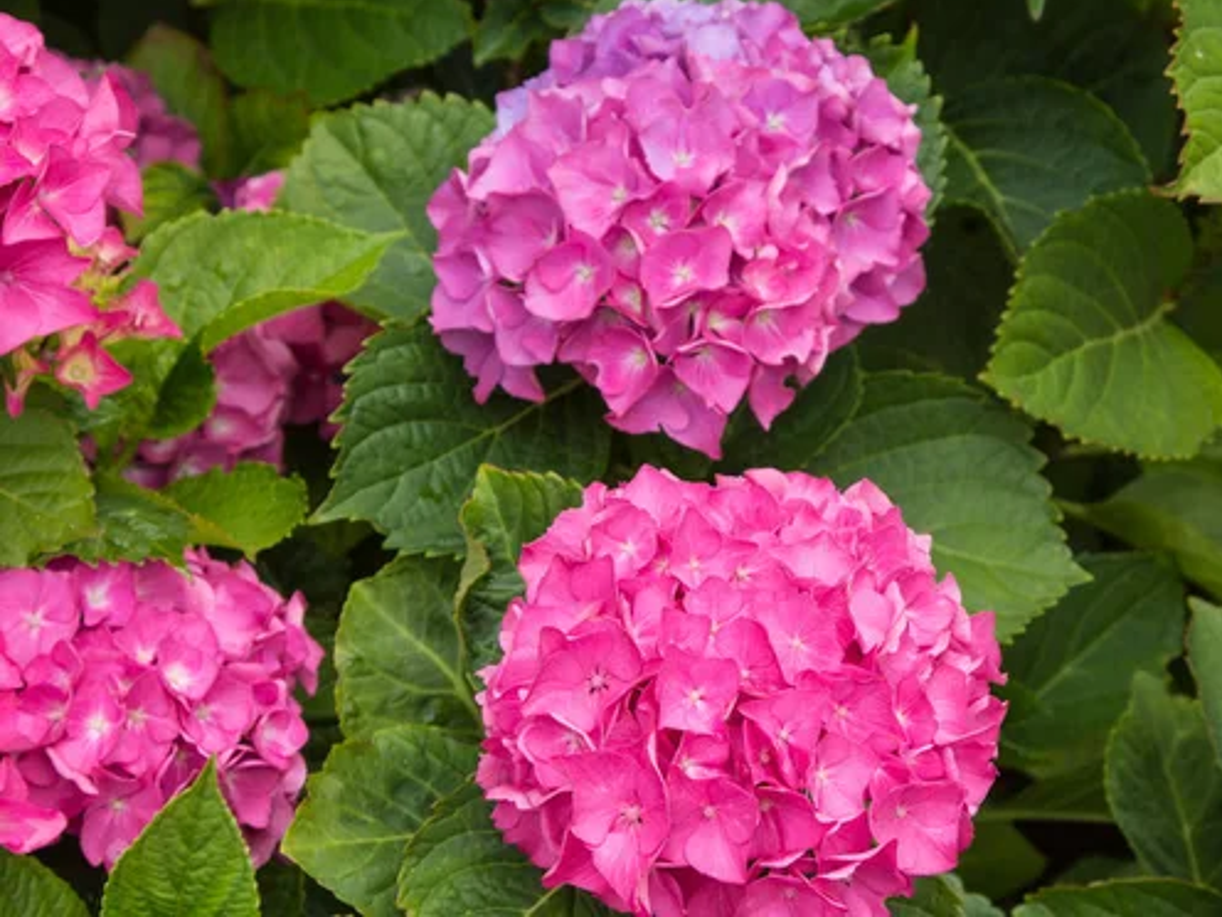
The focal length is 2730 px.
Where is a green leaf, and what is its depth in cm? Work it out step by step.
Pixel: (444, 440)
Edges: (338, 454), (604, 425)
Size in pixels = sqrt((604 - 338)**2 + (454 - 425)**2) = 268 px
True size ~ 8.5 cm
Depth = focal length * true size / size in pixels = 2730 * 8.5 / 268 = 86.6 cm
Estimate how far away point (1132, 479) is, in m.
1.109
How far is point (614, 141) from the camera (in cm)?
83.5
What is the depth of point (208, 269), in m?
0.883
